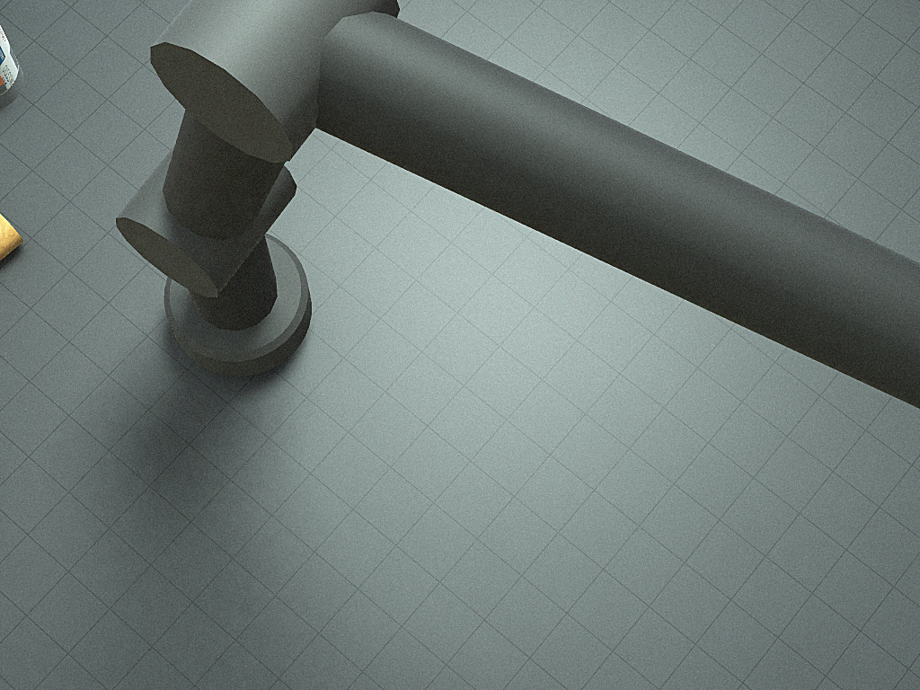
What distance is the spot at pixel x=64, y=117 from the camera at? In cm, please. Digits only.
106.0
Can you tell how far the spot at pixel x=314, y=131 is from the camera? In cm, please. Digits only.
105.7
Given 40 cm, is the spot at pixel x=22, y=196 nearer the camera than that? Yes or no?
No.
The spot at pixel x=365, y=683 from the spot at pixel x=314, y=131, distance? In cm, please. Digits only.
36.3
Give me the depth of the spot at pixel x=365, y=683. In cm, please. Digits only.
93.0
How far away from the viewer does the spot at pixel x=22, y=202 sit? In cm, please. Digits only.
103.8
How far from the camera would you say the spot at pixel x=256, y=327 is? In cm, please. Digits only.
97.1
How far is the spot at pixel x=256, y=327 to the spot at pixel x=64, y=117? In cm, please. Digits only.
21.6
